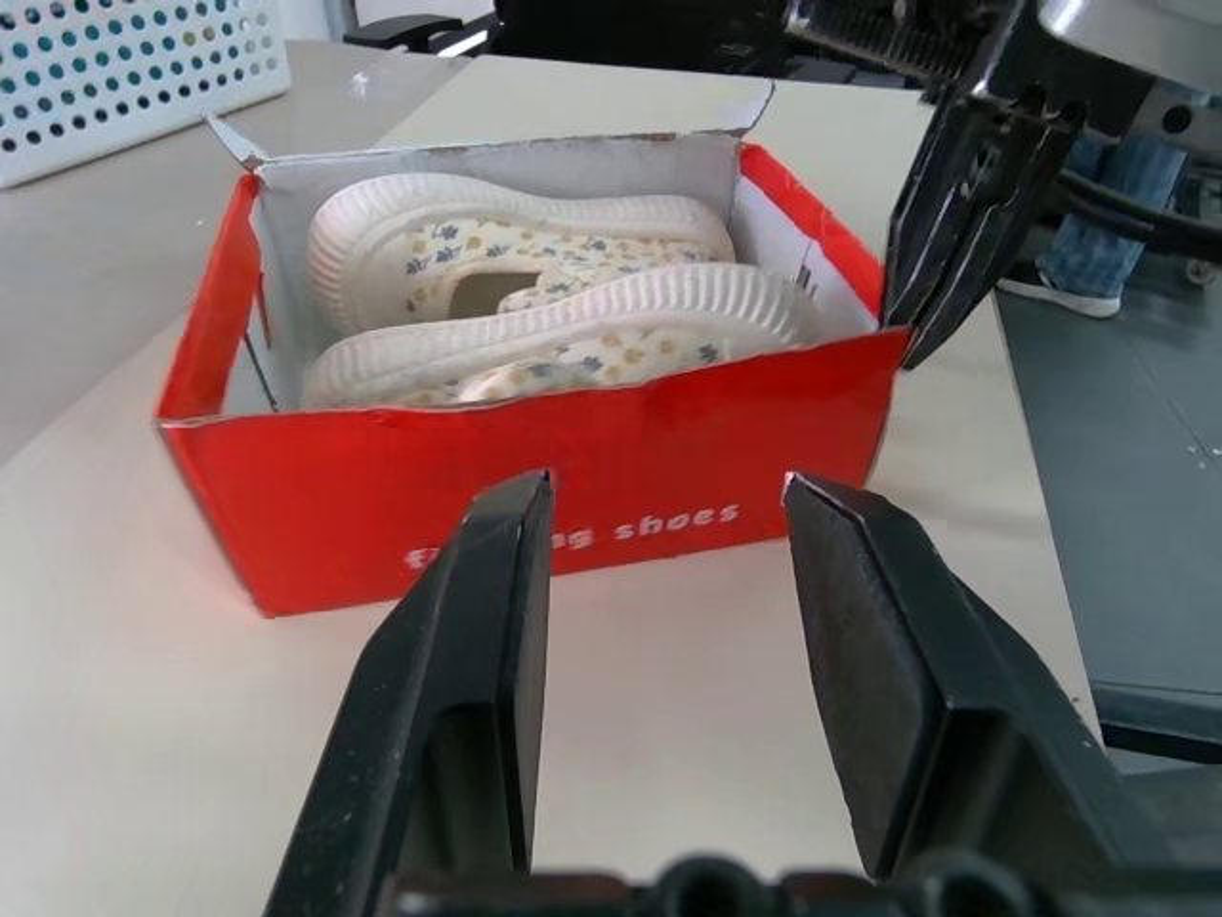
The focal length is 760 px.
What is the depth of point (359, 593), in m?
0.208
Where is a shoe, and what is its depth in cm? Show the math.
Position in the image: (396, 239)
Edges: (307, 264), (704, 206)
Size in the image = √((704 - 307)² + (264 - 206)²) = 401 px
True size ≈ 14.0 cm
Depth = focal length · true size / size in the image = 760 · 14.0 / 401 = 26.5 cm
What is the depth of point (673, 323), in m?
0.208
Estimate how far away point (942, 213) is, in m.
0.186
